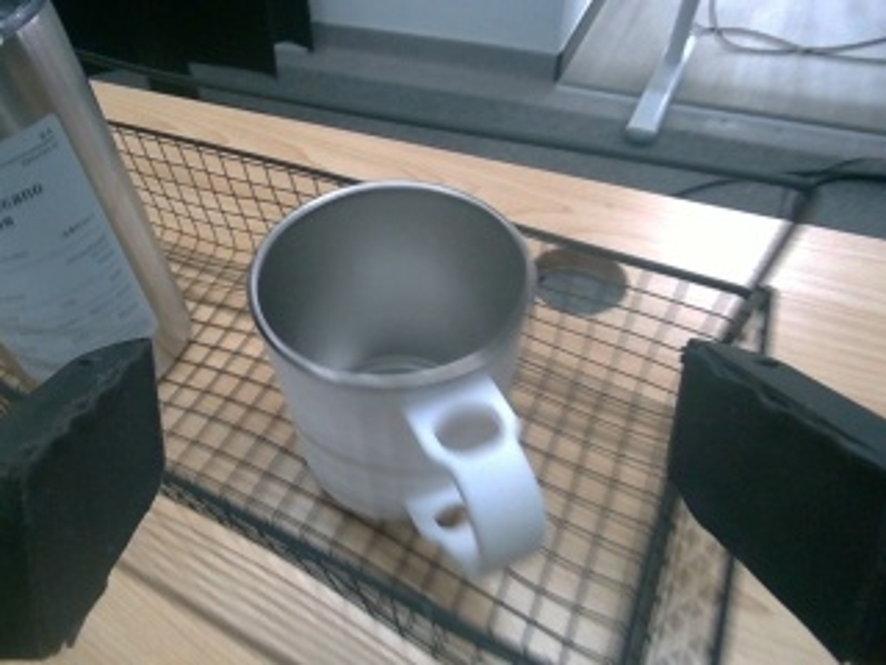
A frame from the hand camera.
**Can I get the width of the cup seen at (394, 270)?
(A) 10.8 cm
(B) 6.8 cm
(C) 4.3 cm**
(B) 6.8 cm

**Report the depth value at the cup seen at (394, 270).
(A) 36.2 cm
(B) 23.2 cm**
(B) 23.2 cm

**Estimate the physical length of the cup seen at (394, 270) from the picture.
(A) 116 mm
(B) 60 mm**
(A) 116 mm

